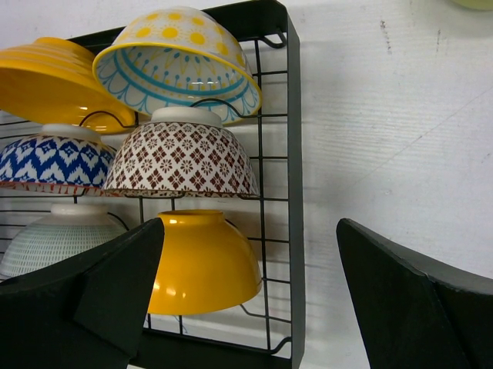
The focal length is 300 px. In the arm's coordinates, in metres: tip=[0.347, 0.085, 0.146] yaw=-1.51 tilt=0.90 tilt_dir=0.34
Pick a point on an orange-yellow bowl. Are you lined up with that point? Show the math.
Orange-yellow bowl: at (201, 262)
Spot straight below the gripper: (295, 207)
Offset right in the image: about -0.045 m
Offset up in the image: about -0.030 m
Image right, in the arm's axes = (cos(yaw), sin(yaw)) = (cos(-1.51), sin(-1.51)) = (0.061, -0.998)
Image up, in the arm's axes = (-sin(yaw), cos(yaw)) = (0.998, 0.061)
Move = offset right * image right + offset up * image up = -0.045 * (0.061, -0.998) + (-0.030) * (0.998, 0.061) = (-0.033, 0.043) m
New position = tip + move = (0.347, 0.085) + (-0.033, 0.043) = (0.314, 0.128) m
Length of the move = sqrt((-0.033)^2 + 0.043^2) = 0.054 m
Lined up (within 0.02 m)? 0.054 >= 0.02, so no
